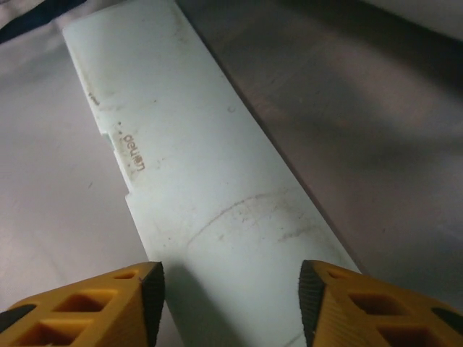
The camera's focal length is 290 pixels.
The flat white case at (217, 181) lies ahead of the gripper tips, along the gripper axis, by 1.1 inches.
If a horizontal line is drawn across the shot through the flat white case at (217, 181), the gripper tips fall below it.
